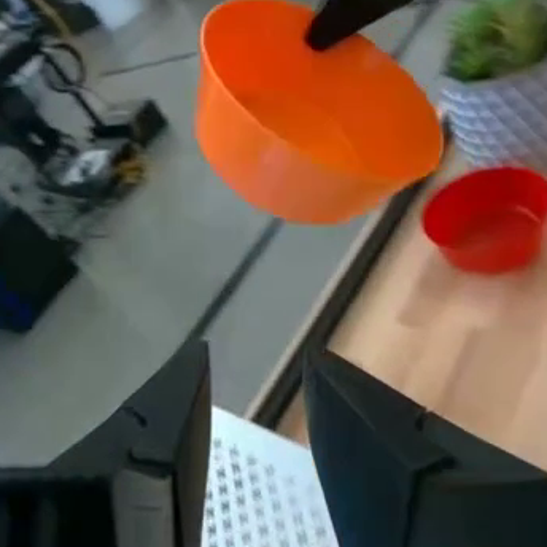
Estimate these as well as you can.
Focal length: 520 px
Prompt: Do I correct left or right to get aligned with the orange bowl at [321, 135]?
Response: Right.

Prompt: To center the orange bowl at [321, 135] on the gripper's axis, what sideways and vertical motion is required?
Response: 0.046 metres right / 0.032 metres up.

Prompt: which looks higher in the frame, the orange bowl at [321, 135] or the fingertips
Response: The orange bowl at [321, 135].

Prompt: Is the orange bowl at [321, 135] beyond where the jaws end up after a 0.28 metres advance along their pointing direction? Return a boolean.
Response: False

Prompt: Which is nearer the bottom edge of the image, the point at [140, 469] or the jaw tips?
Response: The point at [140, 469].

